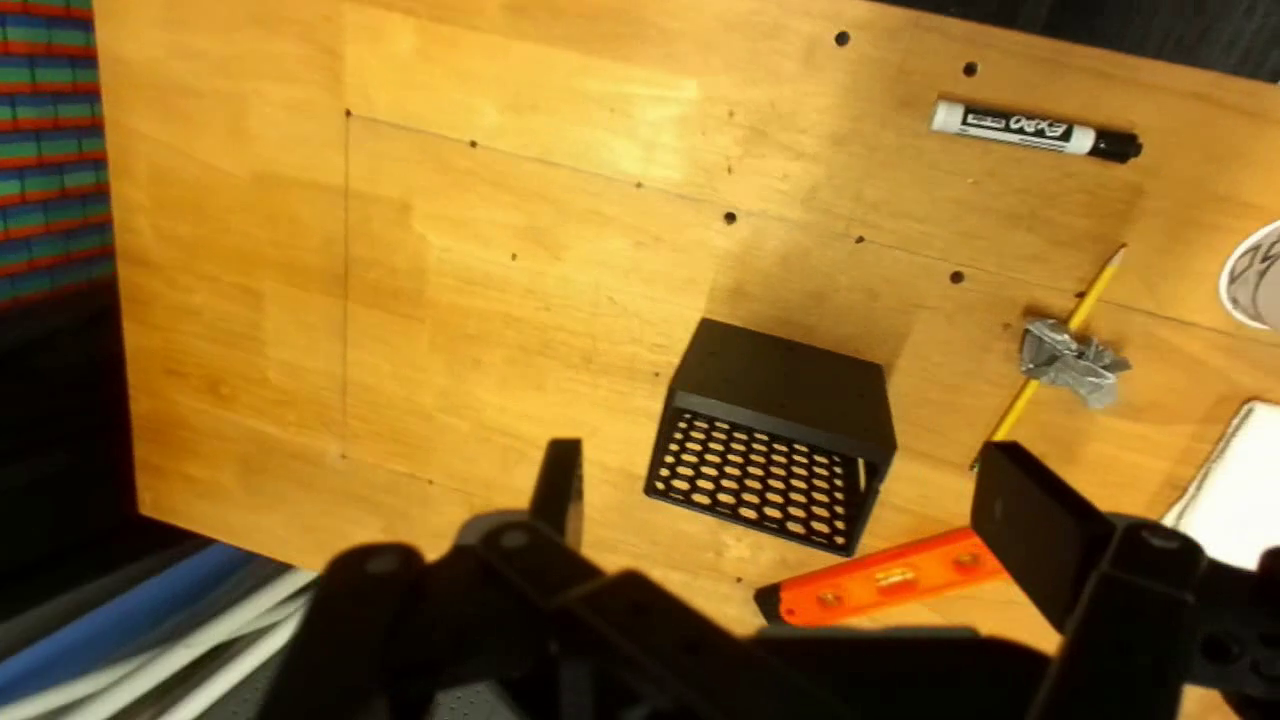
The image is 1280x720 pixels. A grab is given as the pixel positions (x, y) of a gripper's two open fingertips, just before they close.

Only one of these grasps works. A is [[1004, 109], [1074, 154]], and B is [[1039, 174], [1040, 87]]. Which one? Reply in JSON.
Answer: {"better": "B", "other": "too_narrow"}

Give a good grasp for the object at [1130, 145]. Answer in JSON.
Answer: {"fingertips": [[1020, 162], [1043, 99]]}

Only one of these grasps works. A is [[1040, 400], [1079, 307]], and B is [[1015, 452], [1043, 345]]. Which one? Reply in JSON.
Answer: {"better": "A", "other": "finger_hits_object"}

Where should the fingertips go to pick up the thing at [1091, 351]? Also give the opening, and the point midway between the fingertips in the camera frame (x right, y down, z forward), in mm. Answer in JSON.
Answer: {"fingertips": [[1056, 413], [1082, 299]], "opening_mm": 82, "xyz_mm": [286, -4, 492]}

